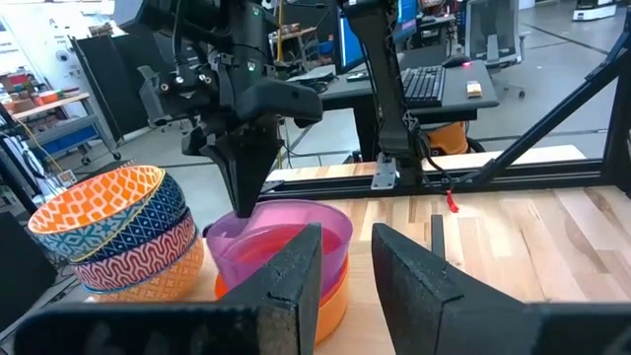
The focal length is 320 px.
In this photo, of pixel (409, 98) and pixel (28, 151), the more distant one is pixel (28, 151).
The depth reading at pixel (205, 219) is 2.66 m.
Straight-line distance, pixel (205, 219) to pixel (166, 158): 2.12 m.
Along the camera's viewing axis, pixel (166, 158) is 4.34 m out.
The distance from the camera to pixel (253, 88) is 0.23 m.
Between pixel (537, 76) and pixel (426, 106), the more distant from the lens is pixel (537, 76).
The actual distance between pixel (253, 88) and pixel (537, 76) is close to 4.78 m.
